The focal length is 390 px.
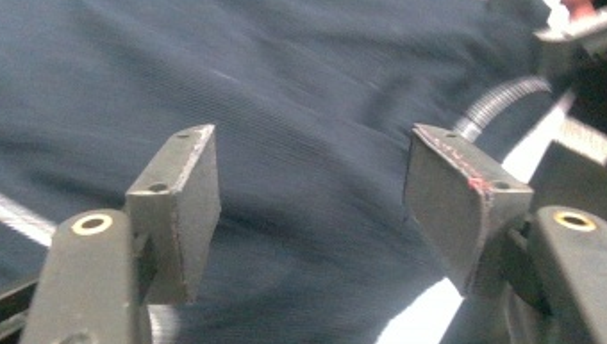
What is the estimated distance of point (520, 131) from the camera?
0.23 m

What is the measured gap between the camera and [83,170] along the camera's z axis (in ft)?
0.54

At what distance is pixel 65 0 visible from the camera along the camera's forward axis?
236 mm

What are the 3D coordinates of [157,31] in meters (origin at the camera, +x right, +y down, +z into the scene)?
(-0.087, -0.084, 0.229)

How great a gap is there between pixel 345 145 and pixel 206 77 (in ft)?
0.28

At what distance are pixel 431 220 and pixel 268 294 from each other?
0.07m

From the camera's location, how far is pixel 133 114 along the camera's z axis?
0.19 meters

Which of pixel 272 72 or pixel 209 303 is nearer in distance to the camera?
pixel 209 303

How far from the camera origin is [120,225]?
2.85 inches

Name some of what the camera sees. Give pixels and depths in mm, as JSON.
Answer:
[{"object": "navy fabric", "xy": [182, 47], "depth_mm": 224}]

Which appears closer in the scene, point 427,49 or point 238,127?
point 238,127

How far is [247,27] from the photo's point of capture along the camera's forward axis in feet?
0.81

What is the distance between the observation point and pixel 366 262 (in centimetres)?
16.3

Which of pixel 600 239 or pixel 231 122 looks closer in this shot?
pixel 600 239

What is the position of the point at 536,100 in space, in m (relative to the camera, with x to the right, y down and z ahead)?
(0.149, -0.045, 0.251)

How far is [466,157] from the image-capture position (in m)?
0.09

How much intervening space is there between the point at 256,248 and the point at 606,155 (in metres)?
0.22

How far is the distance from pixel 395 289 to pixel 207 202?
0.308ft
